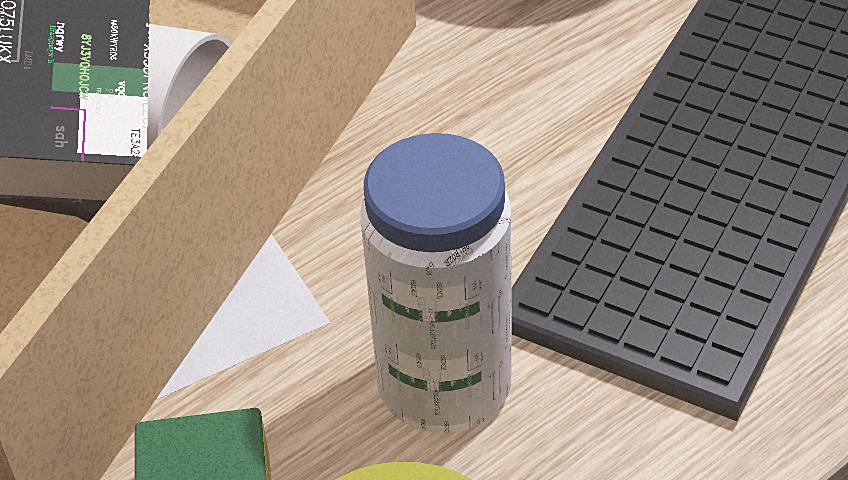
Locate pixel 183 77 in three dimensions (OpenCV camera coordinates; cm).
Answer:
(-13.5, -9.1, 92.3)

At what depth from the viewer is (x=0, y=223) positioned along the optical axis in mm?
892

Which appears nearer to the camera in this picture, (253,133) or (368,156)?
(253,133)

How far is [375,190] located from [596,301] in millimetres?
171

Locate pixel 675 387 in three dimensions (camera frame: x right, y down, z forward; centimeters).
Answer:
(12.1, 7.1, 79.1)

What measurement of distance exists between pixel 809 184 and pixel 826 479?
0.174 meters

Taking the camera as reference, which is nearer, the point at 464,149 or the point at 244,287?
the point at 464,149

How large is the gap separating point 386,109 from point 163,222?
0.217 metres

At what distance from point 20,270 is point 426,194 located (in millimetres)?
276

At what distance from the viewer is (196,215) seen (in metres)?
0.793

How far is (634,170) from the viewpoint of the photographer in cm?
88.0

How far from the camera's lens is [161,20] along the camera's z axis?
100.0 centimetres

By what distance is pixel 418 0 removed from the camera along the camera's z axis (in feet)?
3.308

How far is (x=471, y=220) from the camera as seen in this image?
686 millimetres

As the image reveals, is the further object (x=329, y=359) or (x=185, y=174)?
(x=329, y=359)

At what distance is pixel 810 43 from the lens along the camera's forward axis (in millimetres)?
942

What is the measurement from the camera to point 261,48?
2.642 feet
